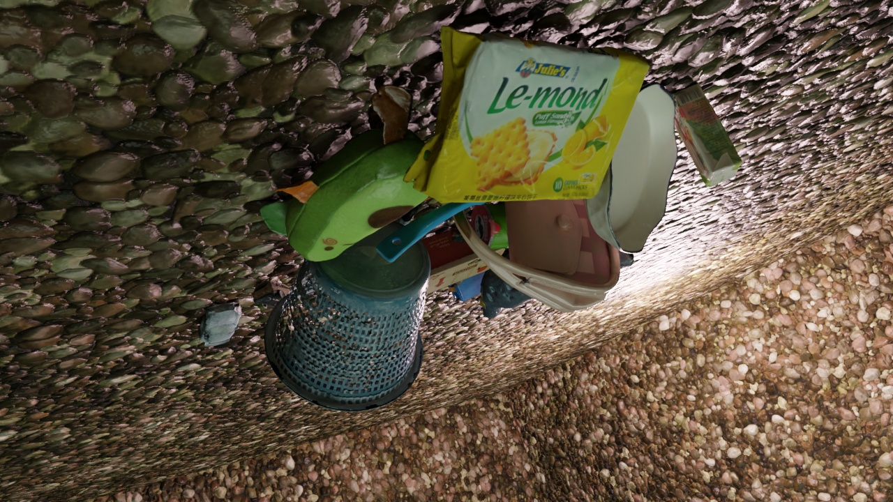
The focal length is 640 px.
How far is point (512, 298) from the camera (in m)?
1.023
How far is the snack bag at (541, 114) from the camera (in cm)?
62.8
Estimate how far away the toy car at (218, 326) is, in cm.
99.5
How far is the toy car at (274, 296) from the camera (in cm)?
96.6
